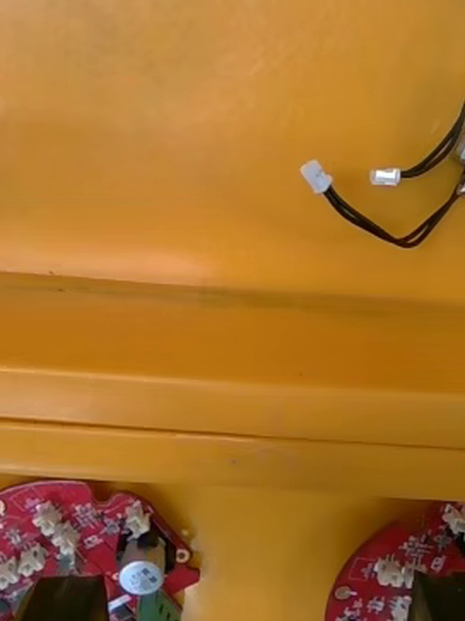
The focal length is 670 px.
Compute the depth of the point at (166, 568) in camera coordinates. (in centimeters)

25.0

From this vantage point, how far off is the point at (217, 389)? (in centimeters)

17.2

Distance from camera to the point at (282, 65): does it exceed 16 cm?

yes

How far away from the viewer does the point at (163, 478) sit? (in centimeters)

18.1

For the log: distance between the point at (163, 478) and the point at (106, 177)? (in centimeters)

9.9

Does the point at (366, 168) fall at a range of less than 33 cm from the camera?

yes

